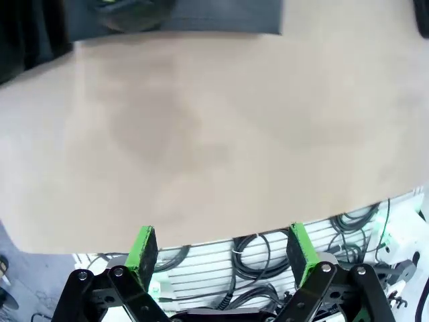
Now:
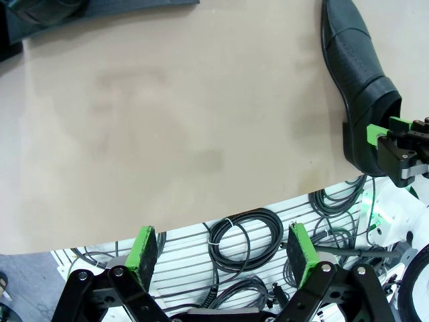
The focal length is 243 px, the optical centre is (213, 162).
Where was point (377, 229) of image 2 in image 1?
[385, 248]
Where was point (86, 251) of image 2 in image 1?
[109, 252]
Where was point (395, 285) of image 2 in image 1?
[394, 301]
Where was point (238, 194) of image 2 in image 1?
[278, 211]
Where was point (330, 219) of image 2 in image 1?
[345, 235]
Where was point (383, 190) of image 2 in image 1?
[396, 211]
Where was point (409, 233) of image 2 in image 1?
[417, 253]
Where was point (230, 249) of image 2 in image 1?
[251, 258]
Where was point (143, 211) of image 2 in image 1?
[187, 222]
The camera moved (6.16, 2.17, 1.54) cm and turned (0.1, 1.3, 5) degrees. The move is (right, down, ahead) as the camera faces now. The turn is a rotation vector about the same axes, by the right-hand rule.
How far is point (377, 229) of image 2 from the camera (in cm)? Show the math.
Match in image 1: (385, 248)
Lens distortion: too large to triangulate
Estimated depth ≈ 57.4 cm
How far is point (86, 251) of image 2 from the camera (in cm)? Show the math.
Match in image 1: (109, 252)
Lens distortion: too large to triangulate
Estimated depth ≈ 47.1 cm
